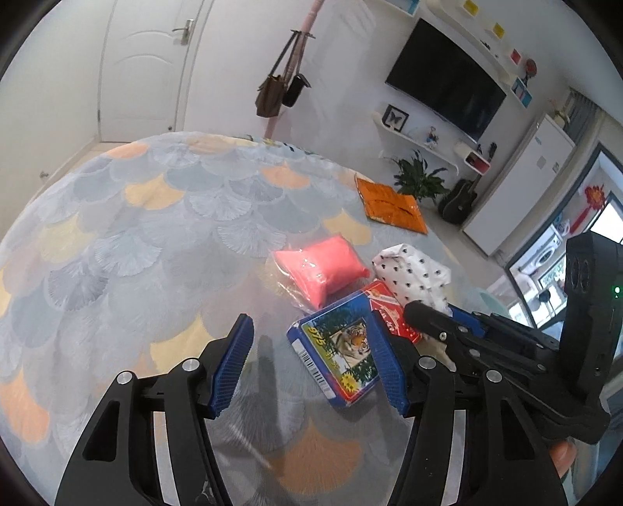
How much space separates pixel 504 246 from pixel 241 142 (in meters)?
2.986

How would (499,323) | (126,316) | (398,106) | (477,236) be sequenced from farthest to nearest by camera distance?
(477,236), (398,106), (499,323), (126,316)

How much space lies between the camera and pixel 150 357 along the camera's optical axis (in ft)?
0.335

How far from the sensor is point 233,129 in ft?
4.839

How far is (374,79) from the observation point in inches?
49.87

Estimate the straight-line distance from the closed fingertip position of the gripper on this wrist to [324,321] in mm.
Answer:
15

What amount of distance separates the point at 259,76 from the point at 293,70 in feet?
1.039

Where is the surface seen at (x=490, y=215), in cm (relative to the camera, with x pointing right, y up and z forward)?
(183.5, 44.0, 192.6)

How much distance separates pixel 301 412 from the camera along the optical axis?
0.117m

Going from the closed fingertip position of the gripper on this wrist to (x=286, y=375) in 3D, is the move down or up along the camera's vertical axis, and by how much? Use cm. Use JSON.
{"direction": "down", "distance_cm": 3.5}

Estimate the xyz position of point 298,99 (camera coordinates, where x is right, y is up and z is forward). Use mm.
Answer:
(-86, 1076, 1375)

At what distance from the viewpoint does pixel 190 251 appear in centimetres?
15.5

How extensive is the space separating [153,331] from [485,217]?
2.693 meters

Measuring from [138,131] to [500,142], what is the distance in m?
3.255

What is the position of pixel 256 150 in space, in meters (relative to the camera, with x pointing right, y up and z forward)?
(-0.068, 0.131, 0.267)

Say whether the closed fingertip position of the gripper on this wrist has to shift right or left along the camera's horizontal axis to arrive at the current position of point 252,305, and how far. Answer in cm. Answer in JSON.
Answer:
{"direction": "left", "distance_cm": 3.8}

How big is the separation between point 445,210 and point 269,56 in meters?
2.097

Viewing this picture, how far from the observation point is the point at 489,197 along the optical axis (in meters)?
1.870

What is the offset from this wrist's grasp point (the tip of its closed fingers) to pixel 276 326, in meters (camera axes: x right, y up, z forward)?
(-0.022, -0.009, 0.017)

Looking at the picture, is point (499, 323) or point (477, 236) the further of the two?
point (477, 236)

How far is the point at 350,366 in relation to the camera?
129 millimetres

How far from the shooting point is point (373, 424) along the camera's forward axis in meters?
0.126

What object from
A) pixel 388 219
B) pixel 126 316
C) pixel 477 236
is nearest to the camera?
pixel 126 316

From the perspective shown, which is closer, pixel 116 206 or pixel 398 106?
pixel 116 206

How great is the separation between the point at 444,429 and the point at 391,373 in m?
0.036

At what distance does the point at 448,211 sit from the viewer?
2146mm

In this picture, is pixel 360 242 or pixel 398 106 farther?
pixel 398 106
